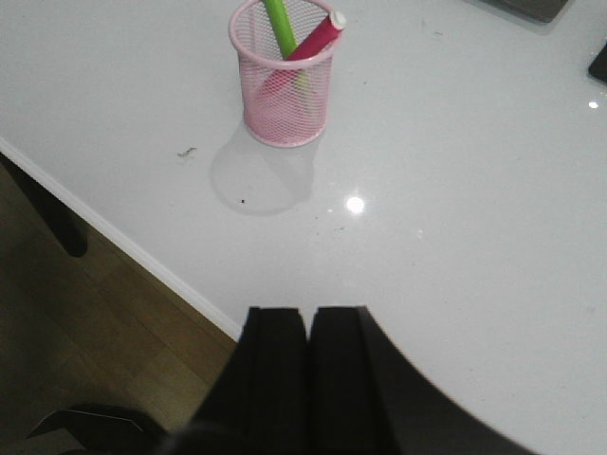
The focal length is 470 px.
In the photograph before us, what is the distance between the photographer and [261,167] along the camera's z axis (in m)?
0.426

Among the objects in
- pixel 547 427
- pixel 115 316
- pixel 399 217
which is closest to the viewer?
pixel 547 427

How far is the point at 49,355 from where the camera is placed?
44.11 inches

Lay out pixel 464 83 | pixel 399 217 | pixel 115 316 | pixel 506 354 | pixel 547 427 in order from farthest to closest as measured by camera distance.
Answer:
pixel 115 316
pixel 464 83
pixel 399 217
pixel 506 354
pixel 547 427

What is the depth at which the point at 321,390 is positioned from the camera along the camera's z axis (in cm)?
8.9

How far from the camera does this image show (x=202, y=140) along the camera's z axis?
0.440 metres

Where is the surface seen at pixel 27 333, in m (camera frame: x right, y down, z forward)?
(-0.664, 0.284, 1.147)

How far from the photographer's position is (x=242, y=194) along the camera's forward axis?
0.410 metres

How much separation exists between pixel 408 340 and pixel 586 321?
13.9 cm

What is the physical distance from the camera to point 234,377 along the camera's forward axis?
0.290ft

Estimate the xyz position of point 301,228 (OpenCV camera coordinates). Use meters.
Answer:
(0.000, 0.011, 0.394)

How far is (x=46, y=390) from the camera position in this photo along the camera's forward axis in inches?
42.58

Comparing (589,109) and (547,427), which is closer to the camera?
(547,427)

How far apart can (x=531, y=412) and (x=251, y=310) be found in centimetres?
29.7

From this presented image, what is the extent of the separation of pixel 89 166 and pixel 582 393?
1.423 feet

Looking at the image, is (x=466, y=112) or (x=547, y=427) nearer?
(x=547, y=427)

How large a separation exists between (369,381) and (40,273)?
4.381 feet

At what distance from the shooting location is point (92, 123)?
0.447 m

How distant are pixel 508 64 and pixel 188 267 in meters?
0.396

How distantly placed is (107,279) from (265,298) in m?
0.988

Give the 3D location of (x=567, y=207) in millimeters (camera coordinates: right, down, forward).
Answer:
(234, -8, 413)

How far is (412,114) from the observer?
0.465 m
